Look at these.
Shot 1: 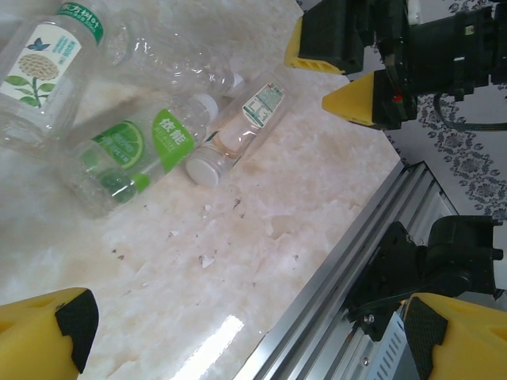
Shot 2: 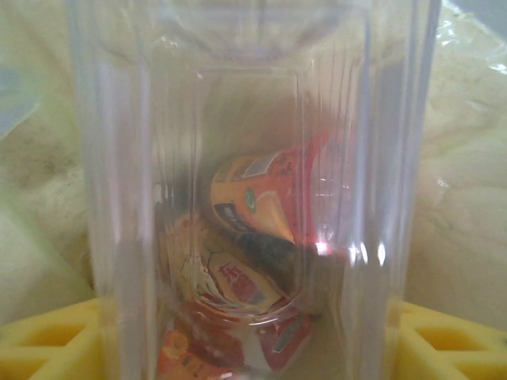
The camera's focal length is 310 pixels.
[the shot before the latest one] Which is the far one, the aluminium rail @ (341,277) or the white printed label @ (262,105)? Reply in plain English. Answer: Comparing how far the aluminium rail @ (341,277) and the white printed label @ (262,105) are from the camera, the farther is the aluminium rail.
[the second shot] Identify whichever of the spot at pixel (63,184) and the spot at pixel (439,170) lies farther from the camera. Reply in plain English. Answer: Of the spot at pixel (63,184) and the spot at pixel (439,170), the one farther from the camera is the spot at pixel (63,184).
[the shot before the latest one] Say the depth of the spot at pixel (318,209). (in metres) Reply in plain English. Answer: The spot at pixel (318,209) lies at roughly 0.430 metres from the camera.
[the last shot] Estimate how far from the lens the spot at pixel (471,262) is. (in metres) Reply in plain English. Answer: The distance between the lens and the spot at pixel (471,262) is 0.151 metres.
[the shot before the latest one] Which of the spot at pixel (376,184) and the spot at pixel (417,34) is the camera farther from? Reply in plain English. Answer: Comparing the spot at pixel (417,34) and the spot at pixel (376,184), the more distant object is the spot at pixel (376,184).
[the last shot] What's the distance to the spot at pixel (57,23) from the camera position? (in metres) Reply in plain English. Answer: In camera coordinates, the spot at pixel (57,23) has a depth of 0.115 metres.
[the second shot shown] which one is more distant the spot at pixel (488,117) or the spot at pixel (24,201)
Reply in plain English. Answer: Comparing the spot at pixel (24,201) and the spot at pixel (488,117), the more distant object is the spot at pixel (24,201).
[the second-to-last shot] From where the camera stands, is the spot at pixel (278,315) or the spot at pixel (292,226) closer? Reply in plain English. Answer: The nearer to the camera, of the spot at pixel (278,315) and the spot at pixel (292,226), is the spot at pixel (278,315).
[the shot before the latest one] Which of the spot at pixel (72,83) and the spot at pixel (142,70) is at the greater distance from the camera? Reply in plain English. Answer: Of the spot at pixel (72,83) and the spot at pixel (142,70), the more remote from the camera is the spot at pixel (142,70).
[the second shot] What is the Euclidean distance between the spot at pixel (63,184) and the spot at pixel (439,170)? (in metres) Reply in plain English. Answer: Measured point to point, the spot at pixel (63,184) and the spot at pixel (439,170) are 0.207 metres apart.
